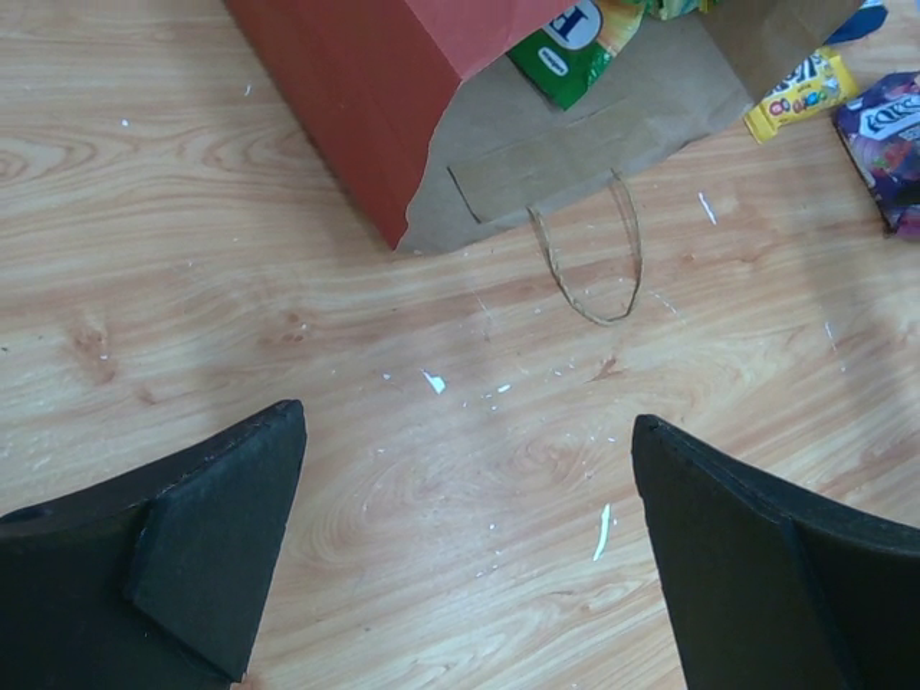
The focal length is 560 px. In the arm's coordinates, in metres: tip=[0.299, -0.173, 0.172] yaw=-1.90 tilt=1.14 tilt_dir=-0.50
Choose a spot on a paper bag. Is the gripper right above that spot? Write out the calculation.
Paper bag: pixel (452, 137)
Where the gripper would land: (361, 450)
Error right in the image ≈ 0.040 m
Error up in the image ≈ 0.192 m
Image right, in the arm's axes = (cos(yaw), sin(yaw)) = (cos(-1.90), sin(-1.90)) = (-0.323, -0.946)
Image up, in the arm's axes = (-sin(yaw), cos(yaw)) = (0.946, -0.323)
Move = error right × image right + error up × image up = 0.040 × (-0.323, -0.946) + 0.192 × (0.946, -0.323) = (0.169, -0.100) m
Goal = tip + move = (0.299, -0.173) + (0.169, -0.100) = (0.468, -0.273) m
Distance to move = √(0.169² + (-0.100)²) = 0.196 m
Lined up (within 0.02 m)? 0.196 ≥ 0.02, so no
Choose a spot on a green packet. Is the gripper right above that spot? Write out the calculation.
Green packet: pixel (567, 56)
Where the gripper would land: (361, 450)
Error right in the image ≈ 0.113 m
Error up in the image ≈ 0.263 m
Image right, in the arm's axes = (cos(yaw), sin(yaw)) = (cos(-1.90), sin(-1.90)) = (-0.323, -0.946)
Image up, in the arm's axes = (-sin(yaw), cos(yaw)) = (0.946, -0.323)
Move = error right × image right + error up × image up = 0.113 × (-0.323, -0.946) + 0.263 × (0.946, -0.323) = (0.212, -0.192) m
Goal = tip + move = (0.299, -0.173) + (0.212, -0.192) = (0.511, -0.365) m
Distance to move = √(0.212² + (-0.192)²) = 0.286 m
Lined up (within 0.02 m)? 0.286 ≥ 0.02, so no
